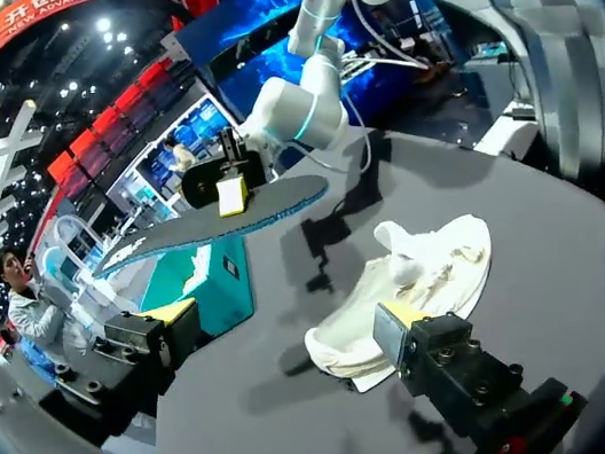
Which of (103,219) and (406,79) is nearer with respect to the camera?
(406,79)

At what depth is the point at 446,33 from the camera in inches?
56.89

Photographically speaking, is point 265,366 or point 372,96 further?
point 372,96

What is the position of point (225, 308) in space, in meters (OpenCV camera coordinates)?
(-0.162, 0.173, 0.472)

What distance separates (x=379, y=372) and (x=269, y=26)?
2.969 metres

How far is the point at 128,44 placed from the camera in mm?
3094

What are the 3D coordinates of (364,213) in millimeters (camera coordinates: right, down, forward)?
(139, -29, 527)

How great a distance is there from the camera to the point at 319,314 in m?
0.403

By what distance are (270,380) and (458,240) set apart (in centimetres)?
35.8

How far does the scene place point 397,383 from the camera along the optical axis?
24.4 cm

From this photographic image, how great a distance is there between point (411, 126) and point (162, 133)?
15.749ft

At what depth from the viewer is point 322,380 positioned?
30.6 centimetres

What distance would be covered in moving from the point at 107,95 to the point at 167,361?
6351mm

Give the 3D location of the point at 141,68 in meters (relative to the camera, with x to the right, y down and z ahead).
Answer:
(-3.522, -3.432, 3.562)

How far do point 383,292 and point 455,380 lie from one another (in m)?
0.226

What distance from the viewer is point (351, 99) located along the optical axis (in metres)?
2.427

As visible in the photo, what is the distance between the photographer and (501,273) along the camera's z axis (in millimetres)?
247

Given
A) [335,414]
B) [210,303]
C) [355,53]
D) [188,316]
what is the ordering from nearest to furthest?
[188,316] → [335,414] → [210,303] → [355,53]

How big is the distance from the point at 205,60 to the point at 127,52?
3691mm

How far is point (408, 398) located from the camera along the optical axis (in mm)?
219

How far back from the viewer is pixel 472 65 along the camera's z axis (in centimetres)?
75.5

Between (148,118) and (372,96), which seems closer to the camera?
(372,96)

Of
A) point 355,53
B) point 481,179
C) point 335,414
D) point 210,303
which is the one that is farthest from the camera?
point 355,53
